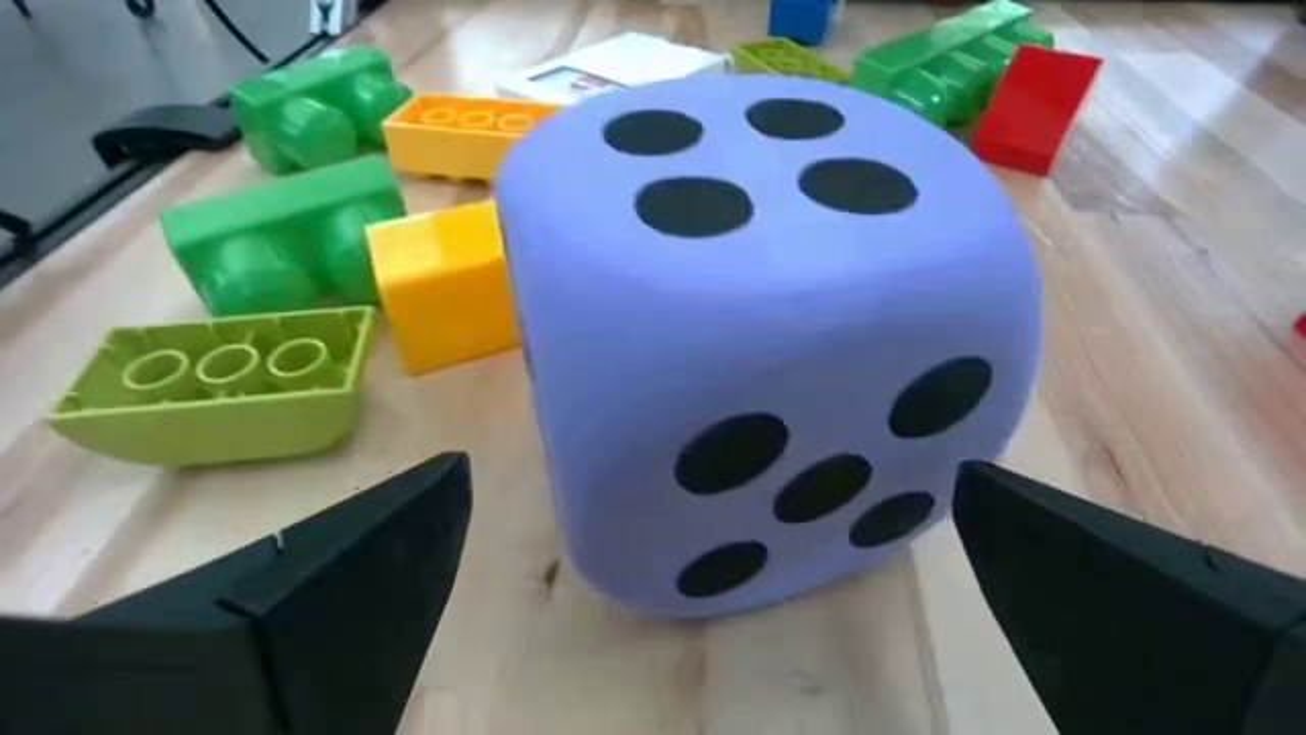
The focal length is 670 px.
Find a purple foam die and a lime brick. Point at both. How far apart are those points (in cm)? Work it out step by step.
Purple foam die: at (766, 325), depth ≈ 8.1 cm
Lime brick: at (205, 378), depth ≈ 15.1 cm
Difference across the image ≈ 11.7 cm
Depth difference = 15.1 - 8.1 = 7.0 cm
Total distance = √(difference across the image² + depth difference²) = √(11.7² + 7.0²) = 13.6 cm
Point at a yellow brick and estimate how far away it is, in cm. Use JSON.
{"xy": [441, 276], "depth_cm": 16.4}
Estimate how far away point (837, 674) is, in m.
0.125
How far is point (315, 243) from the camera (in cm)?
19.3
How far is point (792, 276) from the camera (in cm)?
8.2
